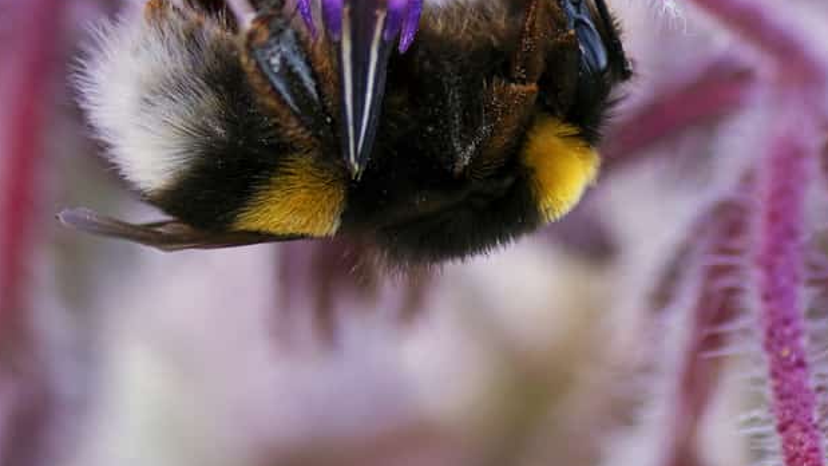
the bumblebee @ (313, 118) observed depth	0.085 m
